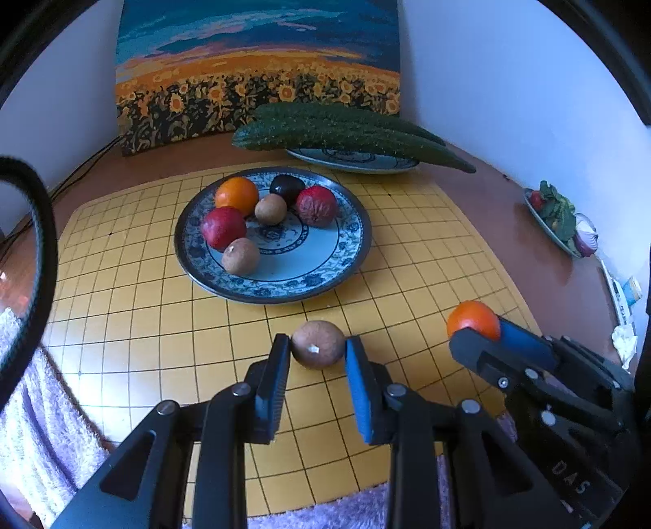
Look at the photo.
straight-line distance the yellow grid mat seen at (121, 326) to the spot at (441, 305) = 229 mm
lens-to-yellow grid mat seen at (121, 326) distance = 131 mm
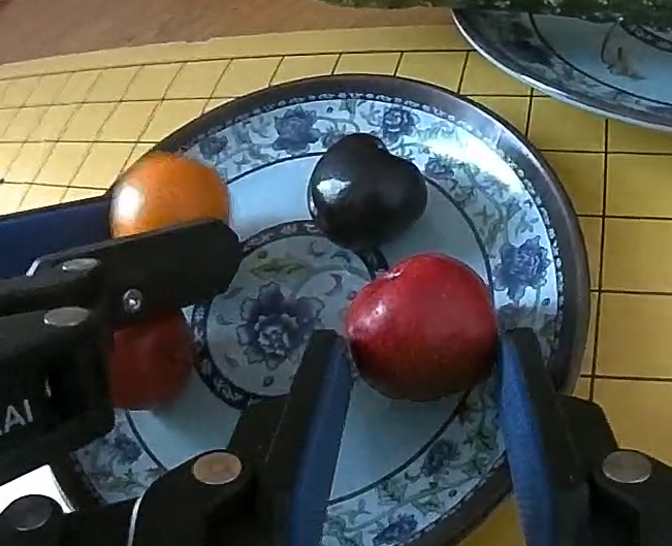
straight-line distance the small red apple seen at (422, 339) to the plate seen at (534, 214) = 51 mm
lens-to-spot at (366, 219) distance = 152 mm
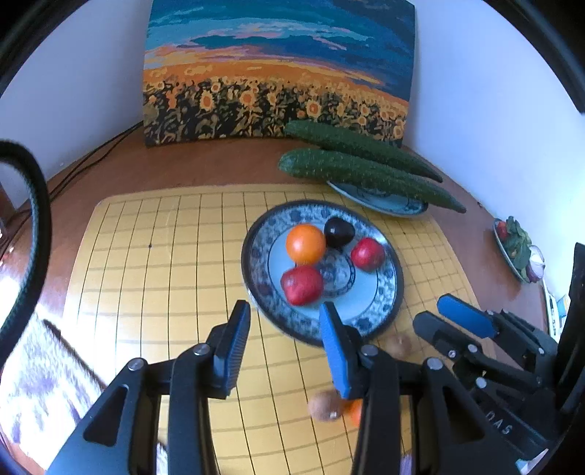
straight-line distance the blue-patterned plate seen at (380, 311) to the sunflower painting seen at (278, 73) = 354 mm
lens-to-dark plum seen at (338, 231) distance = 199 mm
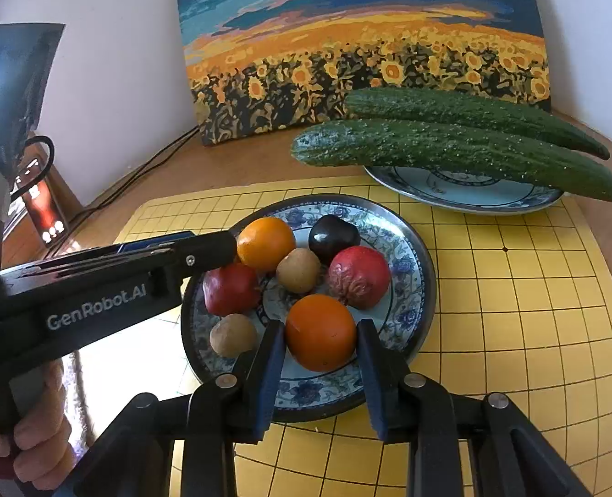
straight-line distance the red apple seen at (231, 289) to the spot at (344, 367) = 70 mm
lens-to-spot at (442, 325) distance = 131 mm
